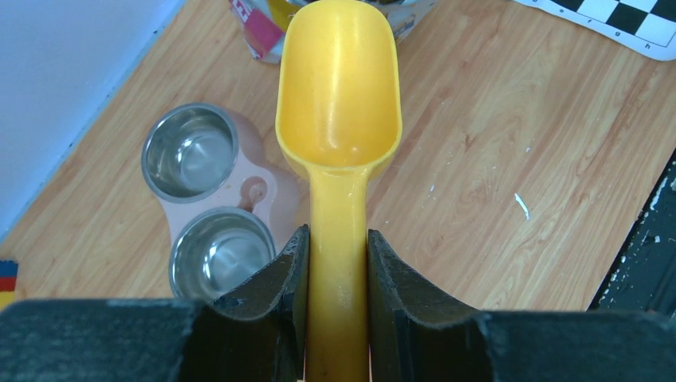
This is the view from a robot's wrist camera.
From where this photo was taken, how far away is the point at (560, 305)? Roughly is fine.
Somewhere near 38 cm.
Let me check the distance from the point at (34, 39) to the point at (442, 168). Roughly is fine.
About 55 cm.
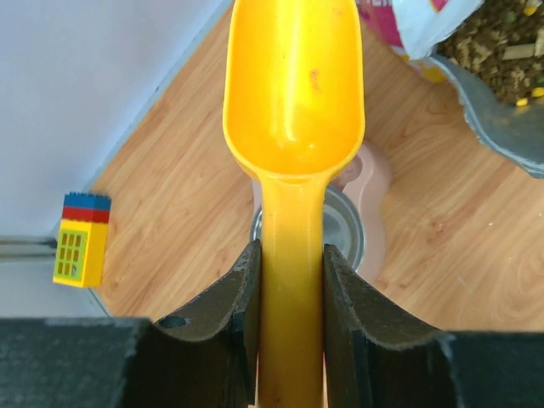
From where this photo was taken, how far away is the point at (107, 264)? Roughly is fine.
Somewhere near 59 cm.
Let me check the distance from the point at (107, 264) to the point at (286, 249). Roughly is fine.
About 53 cm.
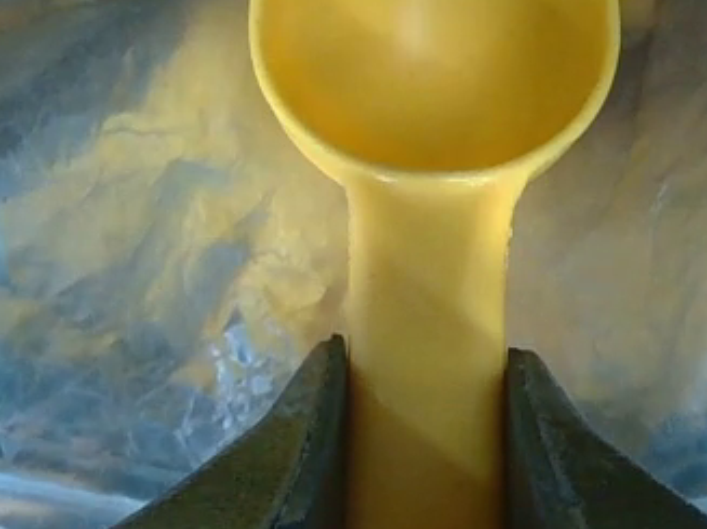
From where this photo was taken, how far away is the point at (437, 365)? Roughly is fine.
Somewhere near 12 cm.
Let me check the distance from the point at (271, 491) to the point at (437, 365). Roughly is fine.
About 4 cm.
